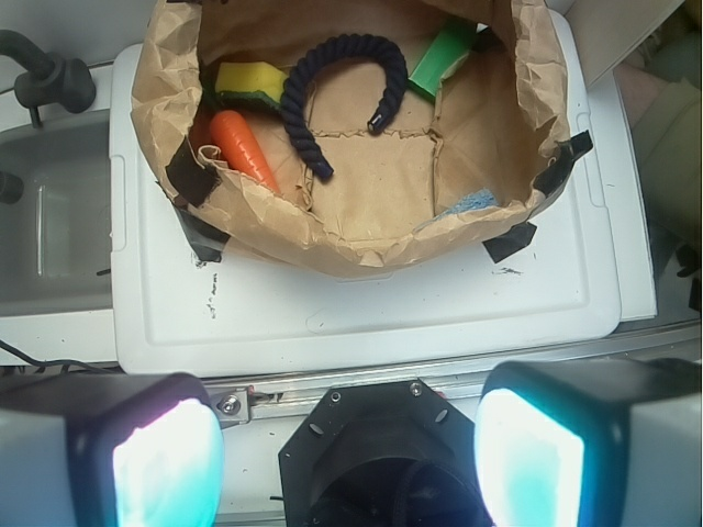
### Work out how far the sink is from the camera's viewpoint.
31 centimetres

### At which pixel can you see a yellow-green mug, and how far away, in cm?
Yellow-green mug not visible

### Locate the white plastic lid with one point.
363,313

